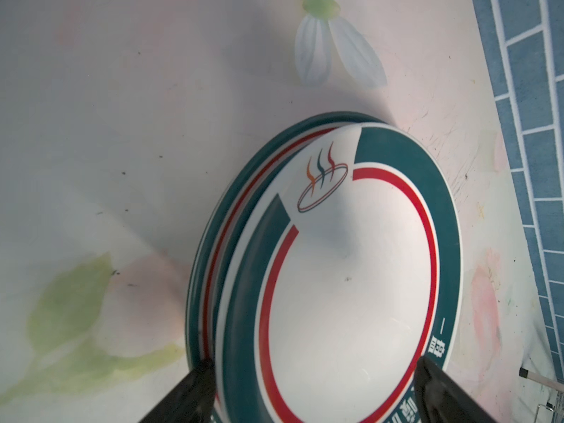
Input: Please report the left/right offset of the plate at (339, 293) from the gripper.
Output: 0.6 inches right
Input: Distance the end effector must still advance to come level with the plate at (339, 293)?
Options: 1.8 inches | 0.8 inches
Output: 1.8 inches
